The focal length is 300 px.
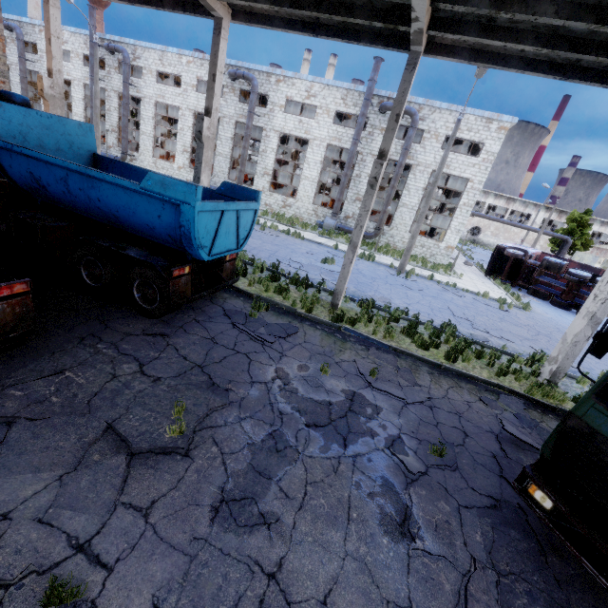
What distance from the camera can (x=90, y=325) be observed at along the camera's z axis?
6434 mm

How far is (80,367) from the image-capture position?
527 centimetres

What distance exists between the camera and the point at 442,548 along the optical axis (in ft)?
13.0

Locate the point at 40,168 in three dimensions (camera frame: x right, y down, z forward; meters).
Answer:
(-5.99, -3.08, 6.91)

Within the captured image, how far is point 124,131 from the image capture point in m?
30.4

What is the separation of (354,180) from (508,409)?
2299 centimetres

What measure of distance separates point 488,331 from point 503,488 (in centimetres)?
892

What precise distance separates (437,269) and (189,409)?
2137cm

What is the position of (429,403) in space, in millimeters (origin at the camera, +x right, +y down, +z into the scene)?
(2877, 2269, 6949)

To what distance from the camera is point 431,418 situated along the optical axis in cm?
646

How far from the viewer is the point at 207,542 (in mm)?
3404

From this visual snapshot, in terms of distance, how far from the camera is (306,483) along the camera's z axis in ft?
14.3

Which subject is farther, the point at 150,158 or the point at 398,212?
the point at 150,158

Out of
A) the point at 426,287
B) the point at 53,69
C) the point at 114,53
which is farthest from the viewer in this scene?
the point at 114,53

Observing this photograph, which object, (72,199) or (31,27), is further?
(31,27)

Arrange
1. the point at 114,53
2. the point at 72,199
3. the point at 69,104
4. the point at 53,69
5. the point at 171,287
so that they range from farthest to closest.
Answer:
the point at 69,104 → the point at 114,53 → the point at 53,69 → the point at 72,199 → the point at 171,287

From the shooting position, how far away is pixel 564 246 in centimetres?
4084

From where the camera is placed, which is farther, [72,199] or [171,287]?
[72,199]

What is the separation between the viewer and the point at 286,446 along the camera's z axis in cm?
487

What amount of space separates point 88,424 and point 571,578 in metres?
6.86

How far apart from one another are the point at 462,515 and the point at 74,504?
5.13m

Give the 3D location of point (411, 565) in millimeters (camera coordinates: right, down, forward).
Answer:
(1320, 3203, 3721)

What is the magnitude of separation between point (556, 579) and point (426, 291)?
13.6 meters
